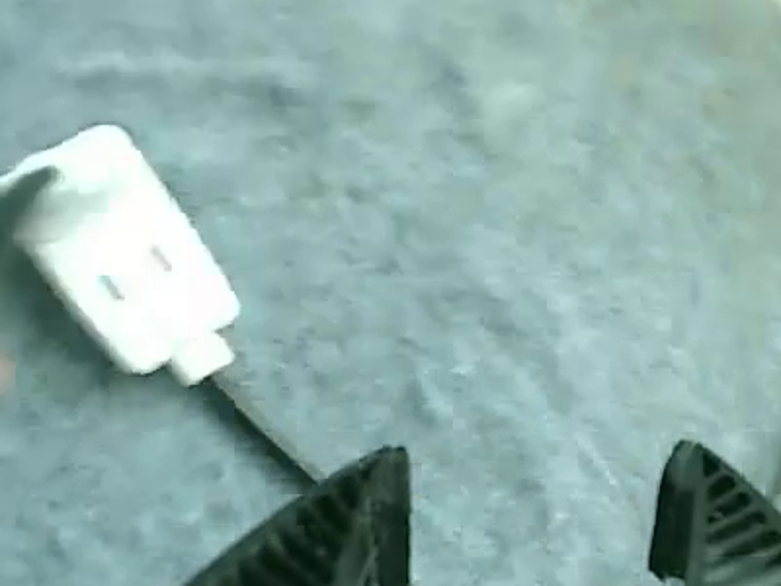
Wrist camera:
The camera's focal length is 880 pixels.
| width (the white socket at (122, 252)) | 0.03 meters |
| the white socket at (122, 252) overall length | 0.06 meters |
